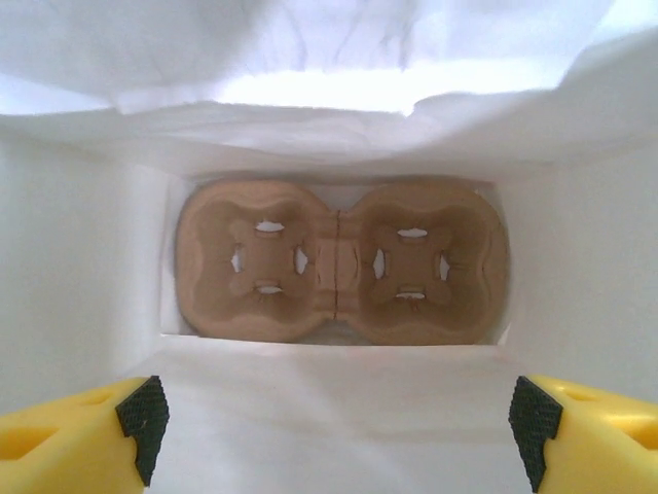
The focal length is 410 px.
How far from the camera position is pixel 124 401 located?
79mm

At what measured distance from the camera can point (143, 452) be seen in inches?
3.37

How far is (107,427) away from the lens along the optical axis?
0.239 ft

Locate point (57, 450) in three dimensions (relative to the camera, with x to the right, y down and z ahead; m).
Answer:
(-0.042, 0.032, 0.062)

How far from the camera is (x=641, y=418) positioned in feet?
0.230

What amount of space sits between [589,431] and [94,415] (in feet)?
0.283

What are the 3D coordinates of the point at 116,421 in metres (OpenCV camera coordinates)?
(-0.040, 0.033, 0.076)

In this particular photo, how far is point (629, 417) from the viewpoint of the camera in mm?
70

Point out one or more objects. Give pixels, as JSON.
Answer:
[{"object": "cardboard carrier", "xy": [339, 262]}]

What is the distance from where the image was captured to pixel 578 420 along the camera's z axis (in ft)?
0.230

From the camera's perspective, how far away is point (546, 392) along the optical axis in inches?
3.13

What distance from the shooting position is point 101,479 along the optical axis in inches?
2.79
